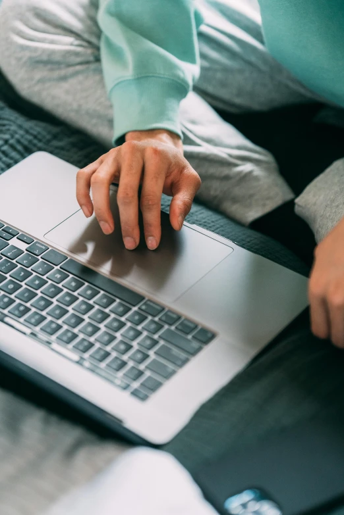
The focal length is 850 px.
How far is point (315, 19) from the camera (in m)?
0.956
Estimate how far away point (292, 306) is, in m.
0.824
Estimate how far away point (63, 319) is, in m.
0.809
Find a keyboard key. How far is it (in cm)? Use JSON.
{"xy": [102, 282], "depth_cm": 84.1}
